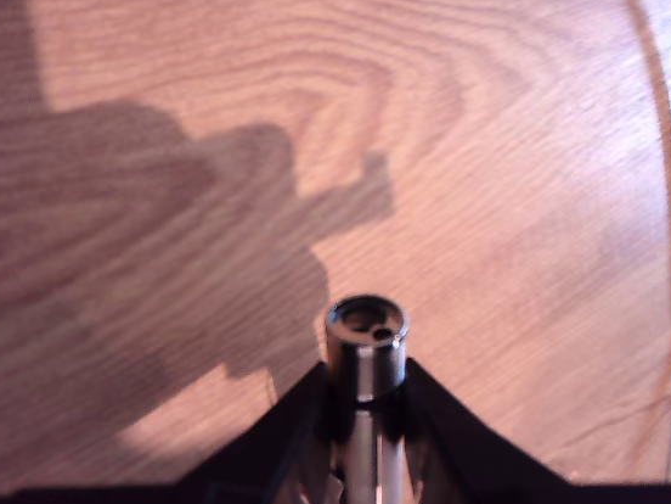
[request] How far is the spot at pixel [653, 29] from where the picture was taken, in inches? Digits only.
[reply] 8.5
[request] How far from the camera would you say the spot at pixel [110, 28] is, in inches? Digits only.
[reply] 5.1
[request] What is the true 3D distance from the spot at pixel [635, 311] to the metallic laser pointer at [365, 345], in inches? Digits only.
[reply] 7.4
